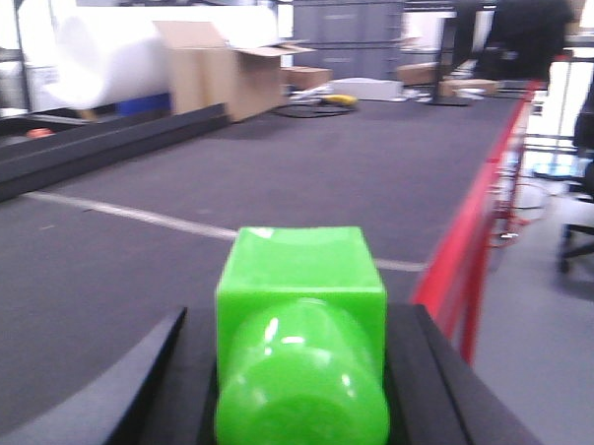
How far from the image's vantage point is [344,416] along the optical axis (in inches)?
3.26

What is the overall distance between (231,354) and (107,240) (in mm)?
796

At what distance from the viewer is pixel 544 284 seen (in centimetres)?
216.0

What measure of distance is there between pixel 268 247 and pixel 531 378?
1.786m

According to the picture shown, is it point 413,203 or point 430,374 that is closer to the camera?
point 430,374

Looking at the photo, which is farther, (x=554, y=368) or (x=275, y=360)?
(x=554, y=368)

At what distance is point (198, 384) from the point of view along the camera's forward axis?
9.5cm

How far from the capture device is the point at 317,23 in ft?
8.418

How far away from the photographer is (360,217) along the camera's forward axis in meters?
0.908

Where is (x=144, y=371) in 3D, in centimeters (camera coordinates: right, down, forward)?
(-2.9, 2.8, 9.3)

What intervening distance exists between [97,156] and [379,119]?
0.988 meters

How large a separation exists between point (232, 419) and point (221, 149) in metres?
1.367

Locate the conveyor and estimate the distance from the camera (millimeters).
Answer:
[284,172], 1183 millimeters

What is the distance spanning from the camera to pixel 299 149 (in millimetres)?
1394

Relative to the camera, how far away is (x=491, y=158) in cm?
124.4

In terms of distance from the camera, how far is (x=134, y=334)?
22.26 inches

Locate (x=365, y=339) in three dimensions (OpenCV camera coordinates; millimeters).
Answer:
(13, 22, 95)
